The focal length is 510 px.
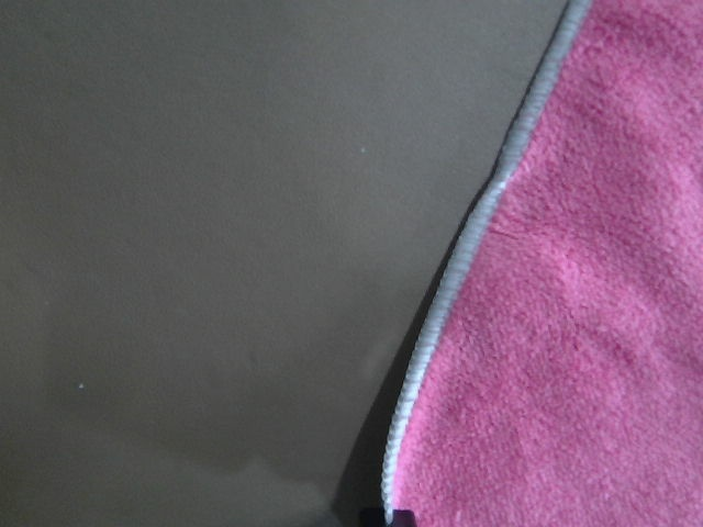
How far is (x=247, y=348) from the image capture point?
0.519ft

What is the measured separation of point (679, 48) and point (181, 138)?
6.10 inches

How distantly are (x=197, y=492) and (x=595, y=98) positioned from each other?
0.573 ft

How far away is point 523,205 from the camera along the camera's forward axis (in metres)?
0.159

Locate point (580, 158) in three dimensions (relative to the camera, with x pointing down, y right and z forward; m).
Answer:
(-0.034, 0.071, 0.159)

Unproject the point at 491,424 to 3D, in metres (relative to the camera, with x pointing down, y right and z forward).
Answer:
(0.050, 0.044, 0.162)

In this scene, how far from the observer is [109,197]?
152mm

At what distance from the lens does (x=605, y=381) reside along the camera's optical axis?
163mm

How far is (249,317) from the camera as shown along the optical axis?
15.8cm

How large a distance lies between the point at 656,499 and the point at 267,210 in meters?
0.159

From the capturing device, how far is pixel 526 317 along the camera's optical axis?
160mm

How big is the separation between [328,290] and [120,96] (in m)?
0.085

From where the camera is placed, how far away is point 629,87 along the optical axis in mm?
158

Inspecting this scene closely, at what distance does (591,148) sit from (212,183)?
11.7 centimetres

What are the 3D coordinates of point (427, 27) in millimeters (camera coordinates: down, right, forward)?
(-73, 23, 156)

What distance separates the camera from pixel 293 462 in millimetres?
162

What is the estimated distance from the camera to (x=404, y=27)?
0.155 meters

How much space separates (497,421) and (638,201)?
82 mm
